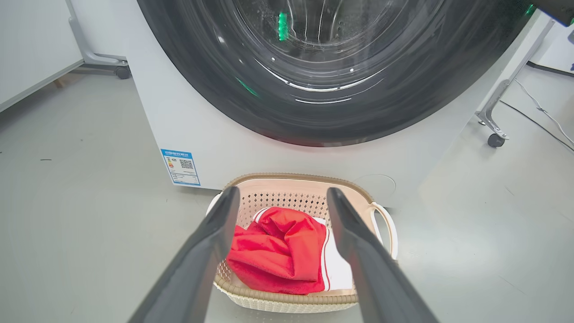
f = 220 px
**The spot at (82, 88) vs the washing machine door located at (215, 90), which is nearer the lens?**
the washing machine door located at (215, 90)

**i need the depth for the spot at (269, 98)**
32.1 cm

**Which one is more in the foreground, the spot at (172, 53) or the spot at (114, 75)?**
the spot at (172, 53)

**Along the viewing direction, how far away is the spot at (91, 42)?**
77.2 cm

